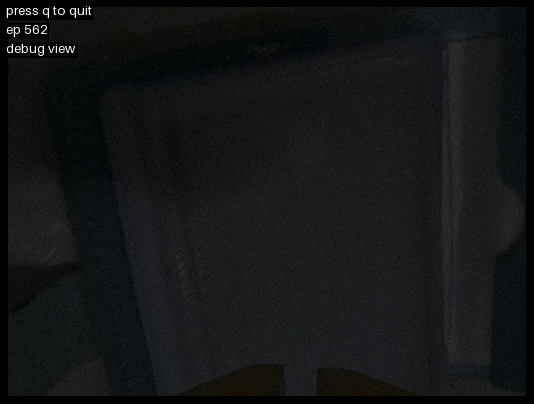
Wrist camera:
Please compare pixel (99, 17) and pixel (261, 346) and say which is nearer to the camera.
pixel (99, 17)
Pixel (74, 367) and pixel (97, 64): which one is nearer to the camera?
pixel (97, 64)
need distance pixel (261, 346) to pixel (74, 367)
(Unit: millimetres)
approx. 40 millimeters
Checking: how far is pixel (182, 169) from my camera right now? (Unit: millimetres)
approx. 125 millimeters
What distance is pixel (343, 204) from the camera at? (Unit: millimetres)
approx. 137 millimeters
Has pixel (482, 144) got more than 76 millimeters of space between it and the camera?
yes
